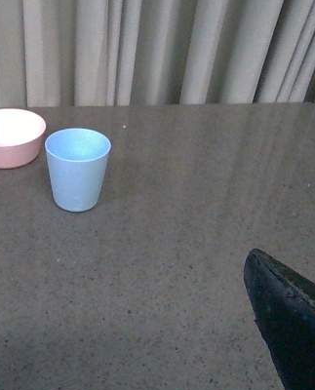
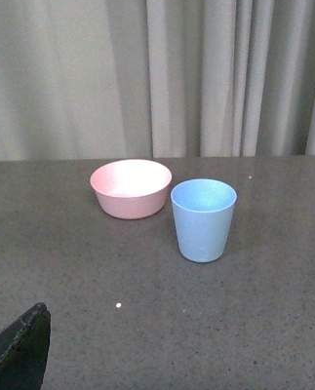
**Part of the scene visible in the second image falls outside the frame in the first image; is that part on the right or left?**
left

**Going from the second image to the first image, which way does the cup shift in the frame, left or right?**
left

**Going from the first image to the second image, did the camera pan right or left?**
left

